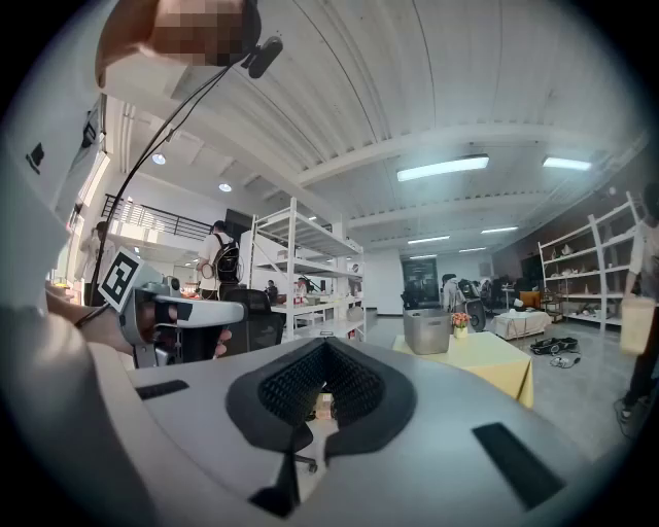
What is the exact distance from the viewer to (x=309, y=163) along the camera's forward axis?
2114 mm

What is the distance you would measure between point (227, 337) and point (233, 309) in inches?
2.25

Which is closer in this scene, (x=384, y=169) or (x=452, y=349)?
(x=452, y=349)

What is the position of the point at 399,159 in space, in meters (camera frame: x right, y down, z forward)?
(1.067, -1.542, 1.918)

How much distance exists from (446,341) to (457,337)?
356 mm

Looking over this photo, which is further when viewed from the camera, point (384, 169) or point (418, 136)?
point (384, 169)

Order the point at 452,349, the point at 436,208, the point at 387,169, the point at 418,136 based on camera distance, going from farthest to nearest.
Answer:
the point at 436,208
the point at 387,169
the point at 418,136
the point at 452,349

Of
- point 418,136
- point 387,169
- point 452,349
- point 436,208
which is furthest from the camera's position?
point 436,208

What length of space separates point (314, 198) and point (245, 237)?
6.324 m

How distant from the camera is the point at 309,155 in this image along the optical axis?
1.977 m

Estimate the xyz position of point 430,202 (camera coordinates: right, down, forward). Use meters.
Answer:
(2.332, -1.371, 2.965)

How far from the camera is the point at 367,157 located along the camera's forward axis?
5.588ft

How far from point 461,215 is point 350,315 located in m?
4.003

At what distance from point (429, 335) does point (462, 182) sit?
120.47 inches

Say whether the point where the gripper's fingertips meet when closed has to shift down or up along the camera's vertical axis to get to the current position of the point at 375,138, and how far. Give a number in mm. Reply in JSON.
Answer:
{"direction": "up", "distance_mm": 1637}

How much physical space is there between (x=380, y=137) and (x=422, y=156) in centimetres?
76.3

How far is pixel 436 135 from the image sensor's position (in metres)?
1.277

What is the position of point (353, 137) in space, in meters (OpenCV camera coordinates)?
(0.344, -1.598, 1.637)

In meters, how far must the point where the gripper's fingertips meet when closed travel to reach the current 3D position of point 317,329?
2.135

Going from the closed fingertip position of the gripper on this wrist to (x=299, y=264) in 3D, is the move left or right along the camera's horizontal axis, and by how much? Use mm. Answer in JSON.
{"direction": "left", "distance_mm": 245}

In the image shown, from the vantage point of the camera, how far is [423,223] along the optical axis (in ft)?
13.413

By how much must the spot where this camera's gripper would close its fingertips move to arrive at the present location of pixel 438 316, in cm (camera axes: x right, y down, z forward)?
(84.6, 34.6, 88.4)

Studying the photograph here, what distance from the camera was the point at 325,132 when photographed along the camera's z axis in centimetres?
157.8

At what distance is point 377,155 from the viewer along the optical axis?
65.28 inches

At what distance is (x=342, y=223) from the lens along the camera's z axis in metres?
3.539

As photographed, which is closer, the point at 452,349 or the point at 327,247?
the point at 452,349

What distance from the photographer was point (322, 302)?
6.169 ft
